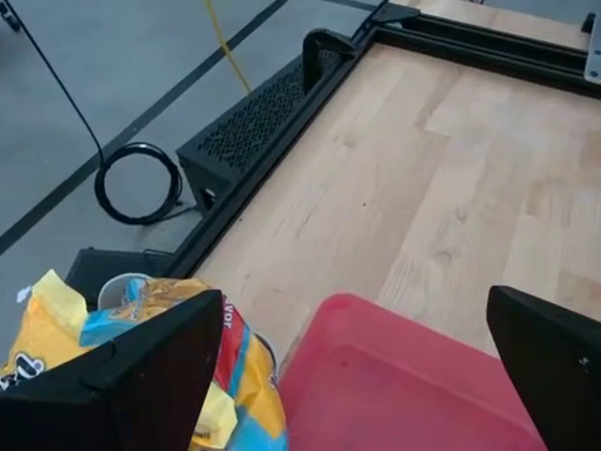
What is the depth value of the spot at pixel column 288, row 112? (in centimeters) 94.2 centimeters
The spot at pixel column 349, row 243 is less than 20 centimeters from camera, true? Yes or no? No
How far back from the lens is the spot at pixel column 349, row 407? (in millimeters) 300 millimeters
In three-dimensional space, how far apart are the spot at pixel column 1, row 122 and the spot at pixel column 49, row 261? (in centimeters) 89.9 centimeters
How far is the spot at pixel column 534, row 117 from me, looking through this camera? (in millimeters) 484 millimeters
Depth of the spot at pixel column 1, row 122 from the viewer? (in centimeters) 189.4 centimeters
